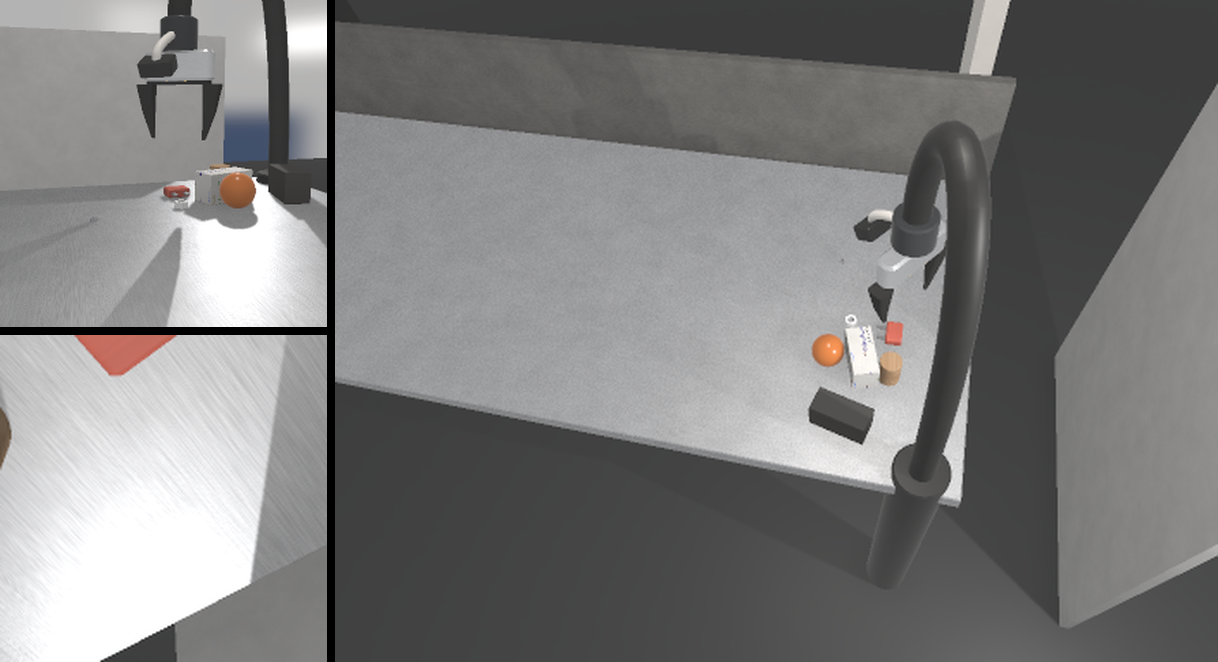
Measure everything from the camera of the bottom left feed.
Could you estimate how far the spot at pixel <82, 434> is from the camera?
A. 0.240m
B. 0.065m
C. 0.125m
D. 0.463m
A
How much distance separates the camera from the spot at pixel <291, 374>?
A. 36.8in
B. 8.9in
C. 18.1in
B
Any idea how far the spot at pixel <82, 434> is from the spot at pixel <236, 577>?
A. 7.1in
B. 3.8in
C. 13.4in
B
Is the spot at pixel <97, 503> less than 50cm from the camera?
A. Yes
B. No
A
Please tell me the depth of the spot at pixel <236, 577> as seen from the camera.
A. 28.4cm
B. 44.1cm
A
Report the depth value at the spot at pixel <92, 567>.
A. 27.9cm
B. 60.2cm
A
